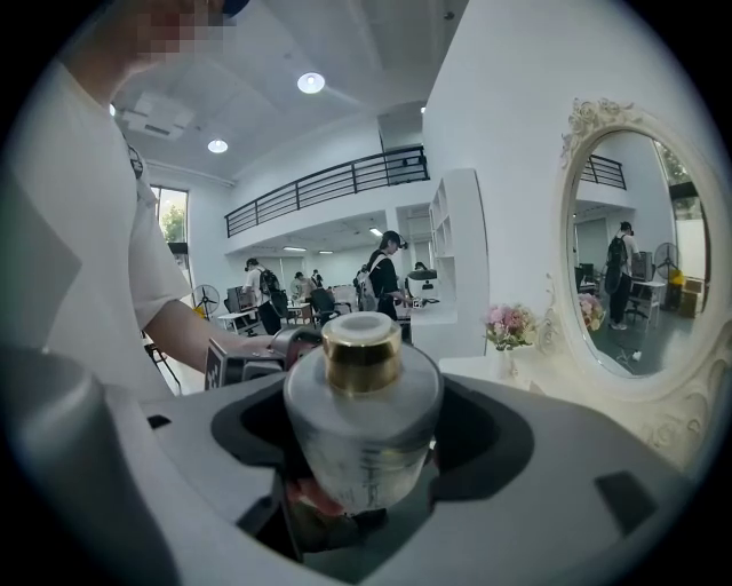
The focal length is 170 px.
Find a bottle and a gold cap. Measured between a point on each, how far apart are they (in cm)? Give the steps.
Bottle: pixel (361, 397), depth ≈ 7.2 cm
Gold cap: pixel (361, 345), depth ≈ 6.9 cm
Gap across the image ≈ 2.7 cm
Depth gap = 7.2 − 6.9 = 0.3 cm
Total distance = √(gap across the image² + depth gap²) = √(2.7² + 0.3²) = 2.7 cm
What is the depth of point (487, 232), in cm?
99.4
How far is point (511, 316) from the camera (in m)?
0.453
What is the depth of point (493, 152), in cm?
62.9
